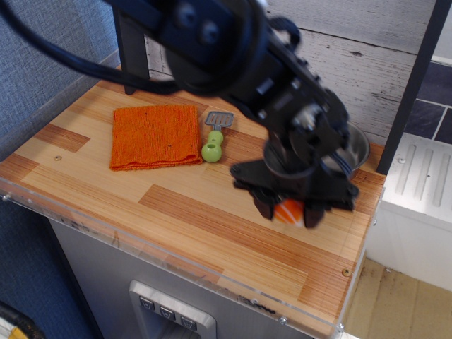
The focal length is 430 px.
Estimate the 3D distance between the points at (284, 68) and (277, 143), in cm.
7.8
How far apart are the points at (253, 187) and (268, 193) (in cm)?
1.3
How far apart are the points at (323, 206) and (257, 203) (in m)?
0.056
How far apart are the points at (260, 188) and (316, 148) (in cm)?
9.9
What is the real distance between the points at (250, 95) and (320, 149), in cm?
8.0
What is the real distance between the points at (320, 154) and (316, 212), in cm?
8.6
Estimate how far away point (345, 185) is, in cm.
33.0
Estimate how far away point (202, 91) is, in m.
0.176
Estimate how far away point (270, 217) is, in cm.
38.9
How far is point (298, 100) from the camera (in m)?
0.220
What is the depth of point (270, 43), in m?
0.188
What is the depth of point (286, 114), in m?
0.225
